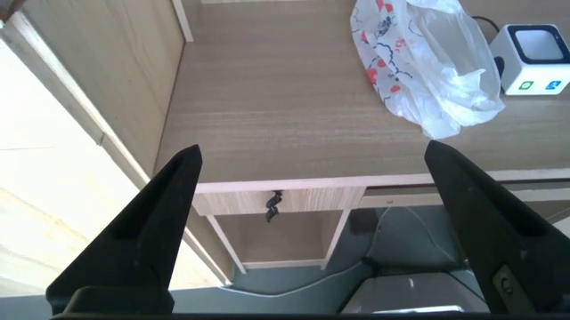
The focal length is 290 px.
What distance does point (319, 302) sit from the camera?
0.967 meters

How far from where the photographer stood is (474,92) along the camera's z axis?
13.72 inches

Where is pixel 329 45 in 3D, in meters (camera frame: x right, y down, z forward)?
(0.091, -0.236, 0.569)

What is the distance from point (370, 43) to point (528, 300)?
494 mm

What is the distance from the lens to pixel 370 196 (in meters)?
0.499

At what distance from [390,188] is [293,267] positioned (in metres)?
0.621

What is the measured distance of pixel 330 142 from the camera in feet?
1.445

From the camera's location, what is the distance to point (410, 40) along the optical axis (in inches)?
15.97

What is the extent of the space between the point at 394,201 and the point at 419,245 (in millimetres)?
646

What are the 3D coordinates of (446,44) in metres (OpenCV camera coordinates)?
(0.298, -0.225, 0.532)

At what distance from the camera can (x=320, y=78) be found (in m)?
0.517

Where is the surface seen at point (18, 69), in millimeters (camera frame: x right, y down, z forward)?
(-194, -74, 221)

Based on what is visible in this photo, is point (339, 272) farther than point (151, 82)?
Yes

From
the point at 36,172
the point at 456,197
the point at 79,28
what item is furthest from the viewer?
the point at 36,172

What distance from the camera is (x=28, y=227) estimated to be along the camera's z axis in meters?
0.467

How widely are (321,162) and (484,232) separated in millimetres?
331

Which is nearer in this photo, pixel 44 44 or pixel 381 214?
pixel 44 44

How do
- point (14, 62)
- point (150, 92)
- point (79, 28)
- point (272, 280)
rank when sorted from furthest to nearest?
point (272, 280), point (150, 92), point (79, 28), point (14, 62)

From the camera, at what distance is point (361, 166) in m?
0.417

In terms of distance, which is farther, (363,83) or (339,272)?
(339,272)

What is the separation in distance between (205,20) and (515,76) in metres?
0.575

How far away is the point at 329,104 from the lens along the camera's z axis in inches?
19.01

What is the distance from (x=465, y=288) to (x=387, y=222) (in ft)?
1.030
